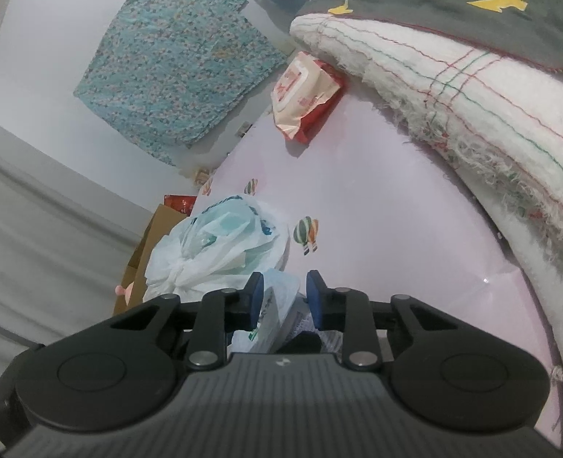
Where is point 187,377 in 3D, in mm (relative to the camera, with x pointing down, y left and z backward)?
(34, 22, -53)

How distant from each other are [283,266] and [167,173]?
5.646 feet

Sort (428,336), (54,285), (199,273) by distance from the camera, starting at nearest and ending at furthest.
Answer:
(428,336) < (199,273) < (54,285)

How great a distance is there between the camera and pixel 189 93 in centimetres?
151.5

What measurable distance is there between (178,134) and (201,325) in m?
1.823

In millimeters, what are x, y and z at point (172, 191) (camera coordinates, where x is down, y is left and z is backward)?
(-271, 783, -1828)

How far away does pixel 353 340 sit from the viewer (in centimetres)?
6.6

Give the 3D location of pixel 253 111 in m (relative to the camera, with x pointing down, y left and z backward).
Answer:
(-0.795, 0.194, -1.712)

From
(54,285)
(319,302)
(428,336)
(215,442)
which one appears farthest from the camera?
(54,285)

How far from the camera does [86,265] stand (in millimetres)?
1340

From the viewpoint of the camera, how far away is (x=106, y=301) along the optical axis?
4.598 feet

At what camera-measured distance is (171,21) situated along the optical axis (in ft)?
3.954

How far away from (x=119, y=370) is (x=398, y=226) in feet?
0.638

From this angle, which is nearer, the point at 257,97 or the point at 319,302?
the point at 319,302

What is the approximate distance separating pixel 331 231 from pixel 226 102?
65.17 inches

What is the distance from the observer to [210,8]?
121.7cm

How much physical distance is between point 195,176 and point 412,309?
6.286 ft

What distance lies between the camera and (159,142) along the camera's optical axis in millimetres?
1623

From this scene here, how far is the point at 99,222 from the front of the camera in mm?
1631

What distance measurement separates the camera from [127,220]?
5.867 feet

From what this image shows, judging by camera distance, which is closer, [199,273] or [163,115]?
[199,273]

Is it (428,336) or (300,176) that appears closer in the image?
(428,336)

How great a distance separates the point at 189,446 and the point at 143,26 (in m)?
1.914
